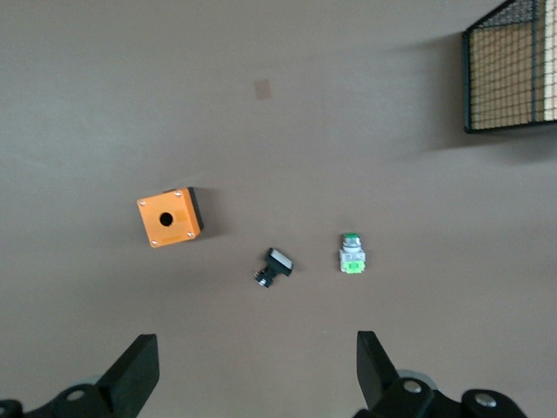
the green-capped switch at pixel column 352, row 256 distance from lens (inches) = 22
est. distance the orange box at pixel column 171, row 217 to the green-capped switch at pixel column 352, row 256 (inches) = 12
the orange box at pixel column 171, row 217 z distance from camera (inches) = 20
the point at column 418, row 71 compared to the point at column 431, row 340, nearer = point at column 418, row 71
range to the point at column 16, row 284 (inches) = 23
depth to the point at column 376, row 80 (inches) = 21
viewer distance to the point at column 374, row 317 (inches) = 24
